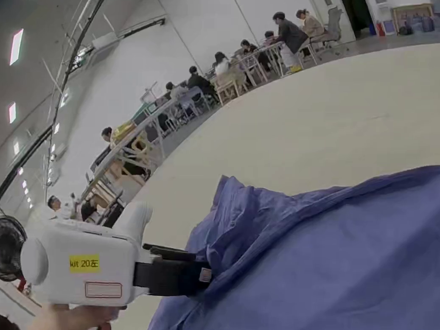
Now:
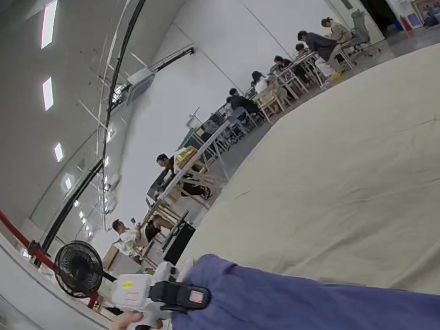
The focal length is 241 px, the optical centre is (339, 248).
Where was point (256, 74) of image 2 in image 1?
[219, 55]
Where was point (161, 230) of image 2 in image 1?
[98, 209]
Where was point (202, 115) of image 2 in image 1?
[157, 90]
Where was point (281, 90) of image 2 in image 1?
[240, 75]
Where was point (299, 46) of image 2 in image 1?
[268, 33]
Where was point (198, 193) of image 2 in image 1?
[139, 173]
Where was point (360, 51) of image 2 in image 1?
[328, 48]
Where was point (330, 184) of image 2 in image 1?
[254, 176]
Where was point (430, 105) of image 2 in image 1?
[383, 101]
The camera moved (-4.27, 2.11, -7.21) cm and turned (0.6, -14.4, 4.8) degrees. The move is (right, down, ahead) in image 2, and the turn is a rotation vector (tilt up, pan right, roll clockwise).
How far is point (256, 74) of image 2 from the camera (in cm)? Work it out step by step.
Same point in image 1: (219, 55)
Lens distortion: too large to triangulate
Estimated depth ≈ 440.2 cm
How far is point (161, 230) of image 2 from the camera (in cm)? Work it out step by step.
Same point in image 1: (98, 209)
Lens distortion: too large to triangulate
Estimated depth ≈ 357.9 cm
